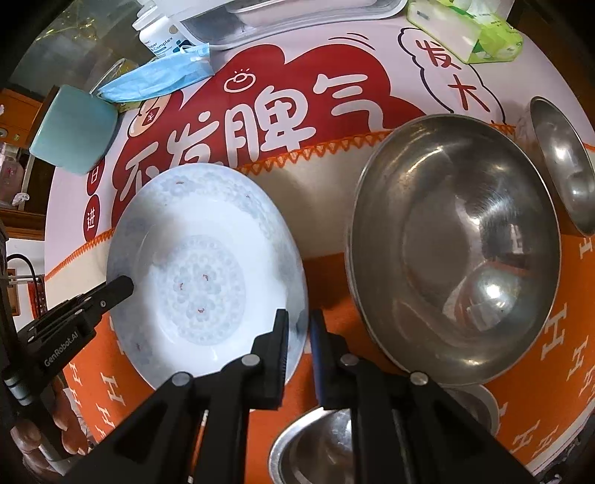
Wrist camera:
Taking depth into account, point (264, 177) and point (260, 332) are 107 millimeters apart.
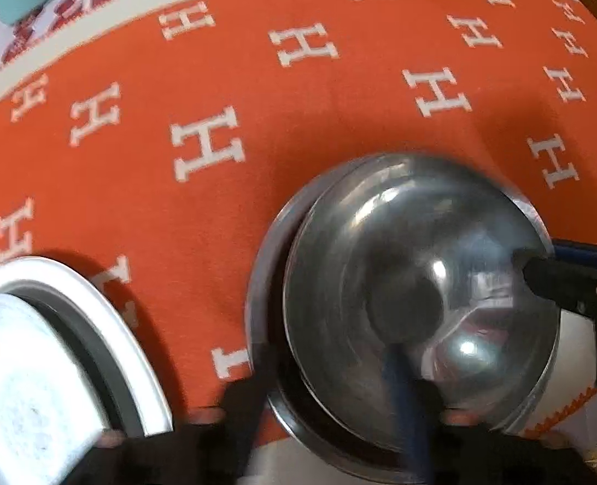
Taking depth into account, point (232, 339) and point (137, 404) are 66 millimeters apart.
